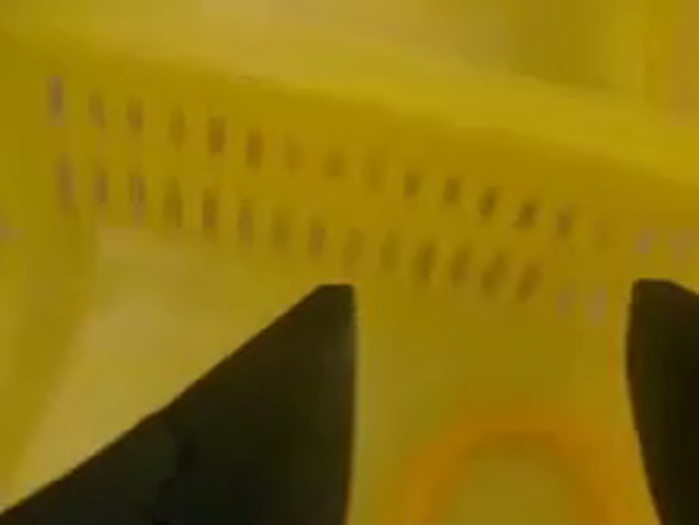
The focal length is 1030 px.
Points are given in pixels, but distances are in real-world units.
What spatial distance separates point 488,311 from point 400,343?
0.019 metres

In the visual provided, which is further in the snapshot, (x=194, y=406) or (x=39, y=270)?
(x=39, y=270)

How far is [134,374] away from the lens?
7.74 inches

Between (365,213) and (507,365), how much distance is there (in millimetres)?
44

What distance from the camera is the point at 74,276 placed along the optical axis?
20.0 cm

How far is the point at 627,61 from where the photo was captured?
238 mm

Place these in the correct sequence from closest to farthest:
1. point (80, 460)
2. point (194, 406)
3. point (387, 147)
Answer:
point (194, 406) < point (387, 147) < point (80, 460)

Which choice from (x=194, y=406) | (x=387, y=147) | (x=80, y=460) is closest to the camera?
(x=194, y=406)

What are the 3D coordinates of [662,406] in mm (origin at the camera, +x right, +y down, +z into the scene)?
(29, 13, 95)

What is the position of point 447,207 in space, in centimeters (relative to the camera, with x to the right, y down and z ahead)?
(1.8, -1.0, 18.0)

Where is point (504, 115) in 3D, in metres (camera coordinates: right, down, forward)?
(0.025, -0.024, 0.162)

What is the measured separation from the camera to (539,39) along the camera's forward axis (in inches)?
9.37

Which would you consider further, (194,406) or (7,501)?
(7,501)

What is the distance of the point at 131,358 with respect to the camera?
0.197 m

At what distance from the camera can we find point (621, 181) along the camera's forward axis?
165mm

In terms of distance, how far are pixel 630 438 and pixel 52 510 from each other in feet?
0.511

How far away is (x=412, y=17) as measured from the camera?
0.236m

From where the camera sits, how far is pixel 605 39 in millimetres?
240

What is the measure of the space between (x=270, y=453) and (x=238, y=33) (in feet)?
0.345

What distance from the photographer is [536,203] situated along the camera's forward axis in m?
0.174

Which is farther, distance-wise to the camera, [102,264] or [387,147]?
[102,264]

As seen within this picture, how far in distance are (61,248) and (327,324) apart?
117 mm

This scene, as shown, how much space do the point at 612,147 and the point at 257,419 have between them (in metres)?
0.104
